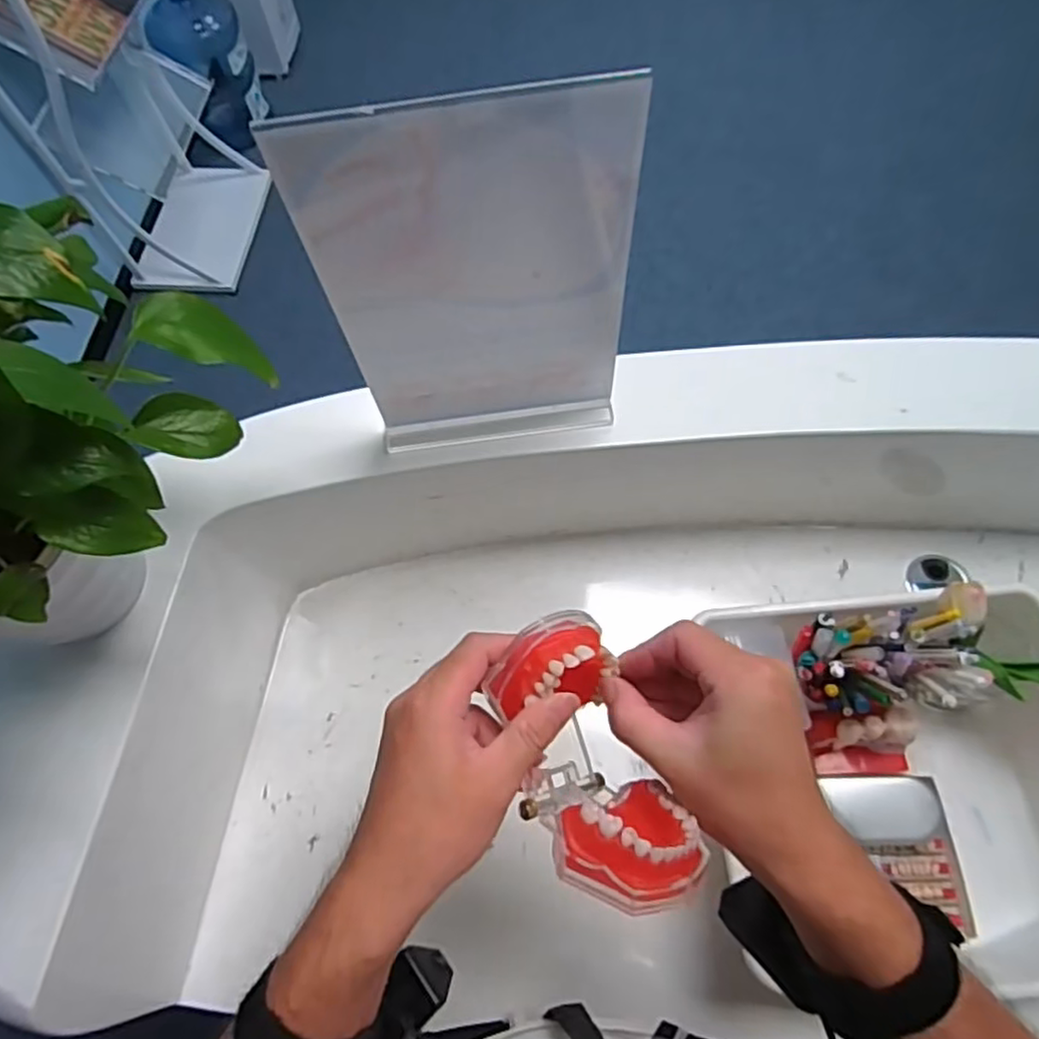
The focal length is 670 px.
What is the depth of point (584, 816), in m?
0.32
